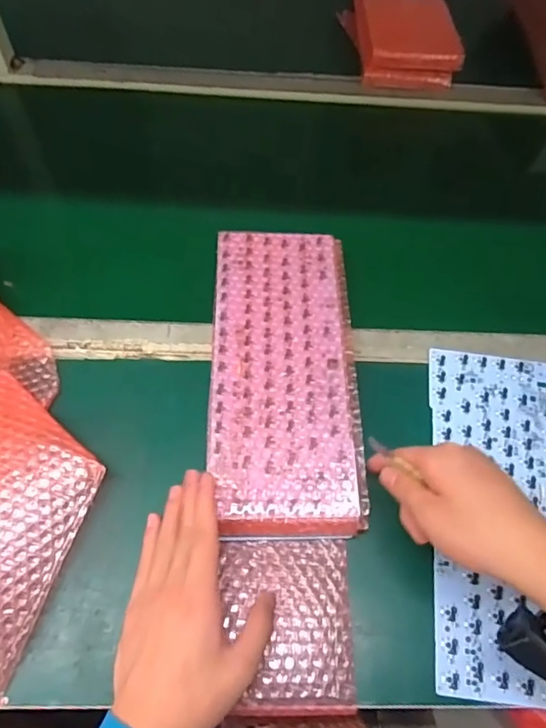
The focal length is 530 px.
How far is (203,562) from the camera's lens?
1.225 feet

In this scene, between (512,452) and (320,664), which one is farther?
(512,452)

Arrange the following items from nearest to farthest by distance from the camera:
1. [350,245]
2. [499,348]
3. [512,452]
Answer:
[512,452] < [499,348] < [350,245]

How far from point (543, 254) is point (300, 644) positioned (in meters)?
0.744

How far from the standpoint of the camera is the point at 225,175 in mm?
929

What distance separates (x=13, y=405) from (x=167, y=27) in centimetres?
83.8

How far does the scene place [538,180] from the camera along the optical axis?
848 millimetres

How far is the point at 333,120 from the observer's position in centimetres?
92.1

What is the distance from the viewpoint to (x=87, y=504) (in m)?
0.432

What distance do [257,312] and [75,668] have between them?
1.103 ft

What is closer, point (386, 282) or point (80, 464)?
point (80, 464)

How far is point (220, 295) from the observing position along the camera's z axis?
0.536 meters

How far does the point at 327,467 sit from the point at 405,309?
635mm

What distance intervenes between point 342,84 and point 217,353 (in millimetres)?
515

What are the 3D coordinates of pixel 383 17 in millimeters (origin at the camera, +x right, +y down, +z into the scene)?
(160, -492, 786)

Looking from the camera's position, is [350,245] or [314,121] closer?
[314,121]

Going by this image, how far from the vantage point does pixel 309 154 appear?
0.944 m

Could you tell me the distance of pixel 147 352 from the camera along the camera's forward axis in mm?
531

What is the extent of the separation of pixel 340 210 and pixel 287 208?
0.096 meters

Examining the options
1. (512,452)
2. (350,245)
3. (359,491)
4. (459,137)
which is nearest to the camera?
(359,491)

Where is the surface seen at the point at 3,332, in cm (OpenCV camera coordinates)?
(-25.4, -2.8, 51.5)

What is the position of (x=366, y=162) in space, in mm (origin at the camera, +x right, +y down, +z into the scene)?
(165, -350, 946)

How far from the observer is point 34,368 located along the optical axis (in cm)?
51.4
